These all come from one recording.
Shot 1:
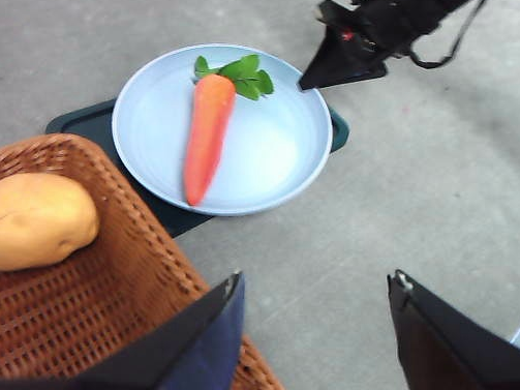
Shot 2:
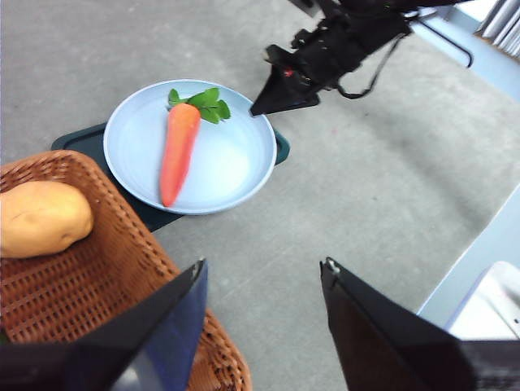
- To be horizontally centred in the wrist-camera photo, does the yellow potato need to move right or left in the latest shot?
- right
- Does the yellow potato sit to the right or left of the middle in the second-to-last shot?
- left
